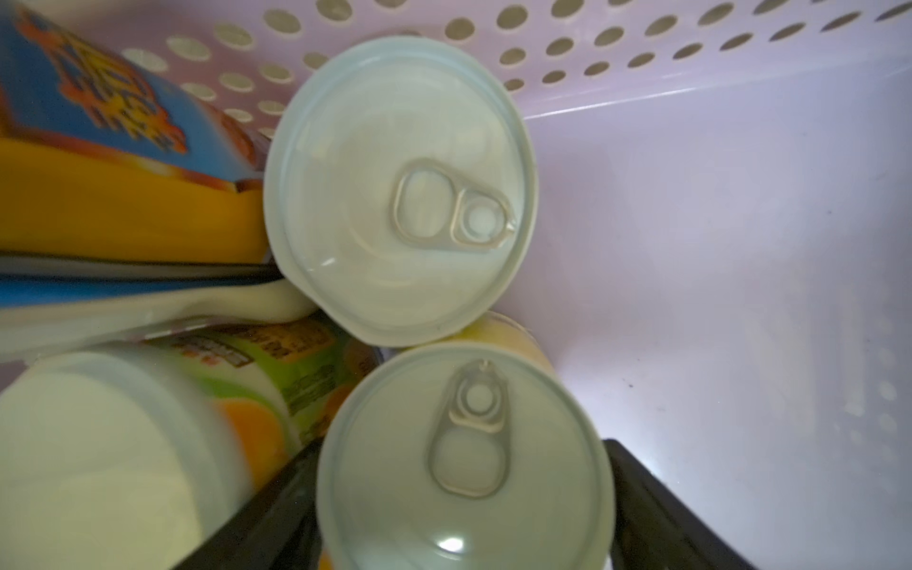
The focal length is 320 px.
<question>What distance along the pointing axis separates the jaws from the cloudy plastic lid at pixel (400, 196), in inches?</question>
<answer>0.9in</answer>
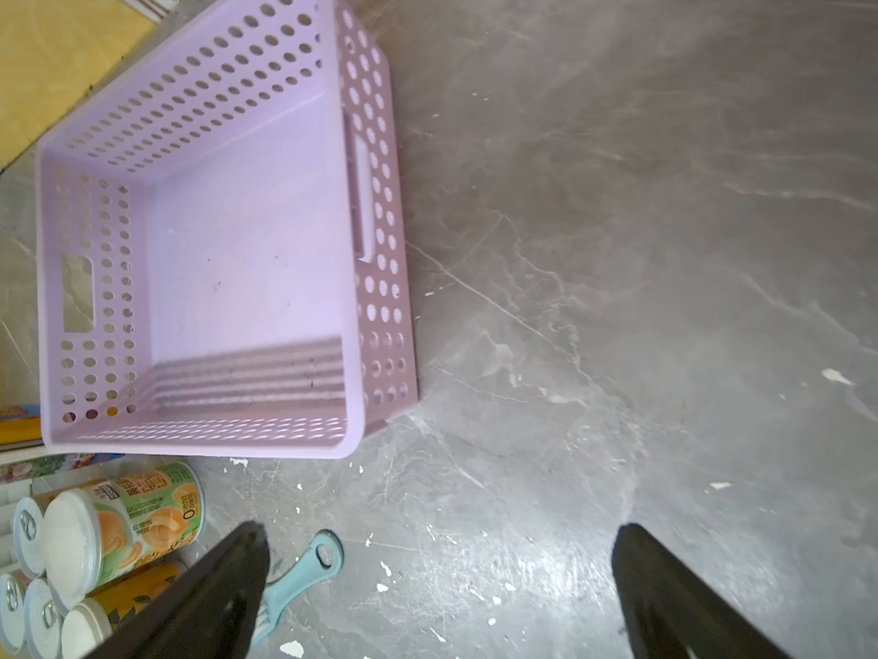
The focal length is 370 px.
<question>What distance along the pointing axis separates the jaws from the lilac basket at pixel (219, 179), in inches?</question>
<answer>12.3in</answer>
